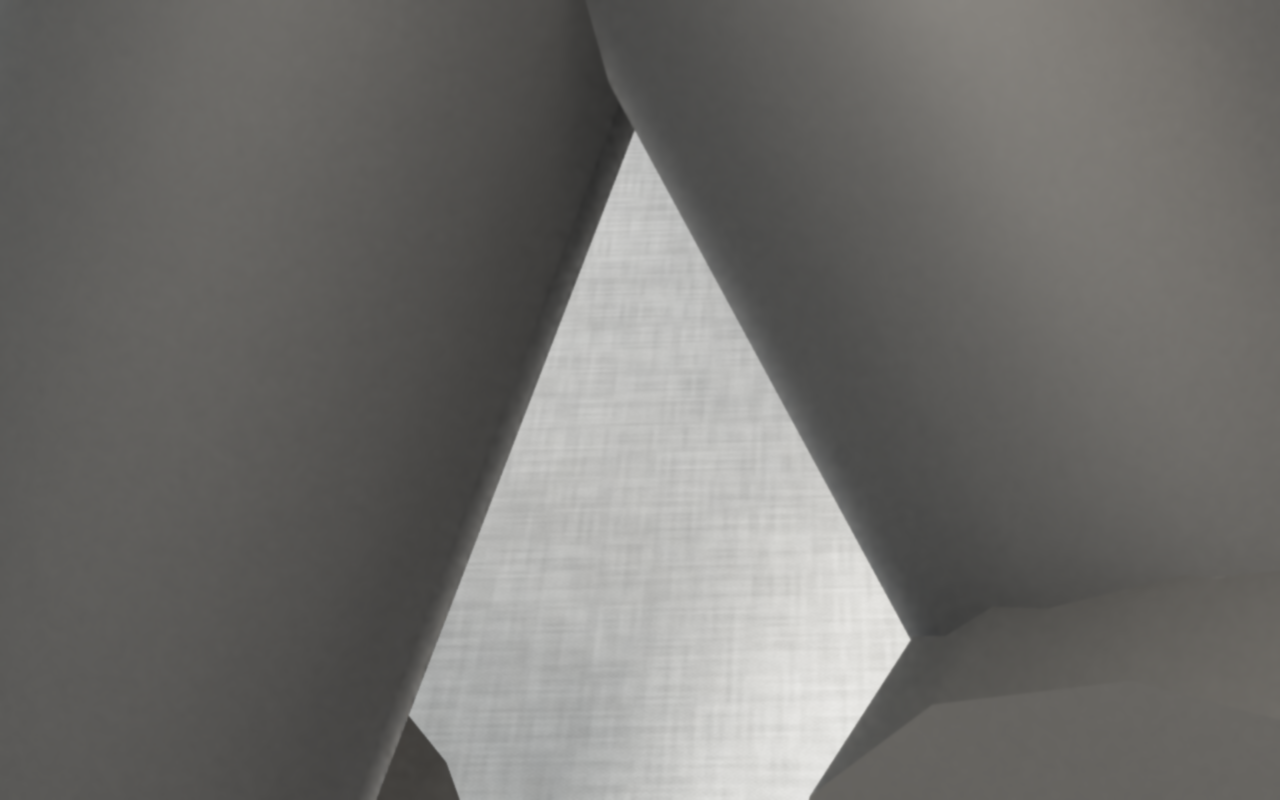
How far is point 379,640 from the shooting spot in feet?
0.974

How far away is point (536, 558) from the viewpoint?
0.651 meters

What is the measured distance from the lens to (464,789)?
0.575m

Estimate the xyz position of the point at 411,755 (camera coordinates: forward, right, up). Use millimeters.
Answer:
(368, -34, -54)

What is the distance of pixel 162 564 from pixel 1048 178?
0.362 feet

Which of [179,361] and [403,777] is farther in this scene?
[403,777]

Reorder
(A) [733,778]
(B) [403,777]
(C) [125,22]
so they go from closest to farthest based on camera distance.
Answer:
(C) [125,22], (B) [403,777], (A) [733,778]

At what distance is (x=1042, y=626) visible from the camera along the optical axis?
248mm

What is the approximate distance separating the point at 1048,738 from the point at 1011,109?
0.062 metres

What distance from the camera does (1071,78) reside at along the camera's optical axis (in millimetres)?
228

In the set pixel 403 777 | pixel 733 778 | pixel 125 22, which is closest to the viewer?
pixel 125 22

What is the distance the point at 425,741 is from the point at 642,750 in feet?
0.713

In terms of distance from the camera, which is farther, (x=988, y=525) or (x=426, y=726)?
(x=426, y=726)

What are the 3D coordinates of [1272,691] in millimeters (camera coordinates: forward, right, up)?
(228, 59, -27)

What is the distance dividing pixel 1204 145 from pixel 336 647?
0.395 feet

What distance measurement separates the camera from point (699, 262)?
0.780 meters

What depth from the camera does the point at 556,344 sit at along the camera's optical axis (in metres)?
0.743

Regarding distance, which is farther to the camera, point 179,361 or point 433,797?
point 433,797

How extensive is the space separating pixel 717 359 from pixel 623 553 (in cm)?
9.9

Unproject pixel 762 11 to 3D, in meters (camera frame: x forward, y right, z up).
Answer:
(0.230, 0.012, 0.037)

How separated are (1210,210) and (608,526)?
436 mm

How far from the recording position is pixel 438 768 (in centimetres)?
37.0

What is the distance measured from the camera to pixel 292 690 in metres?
0.291
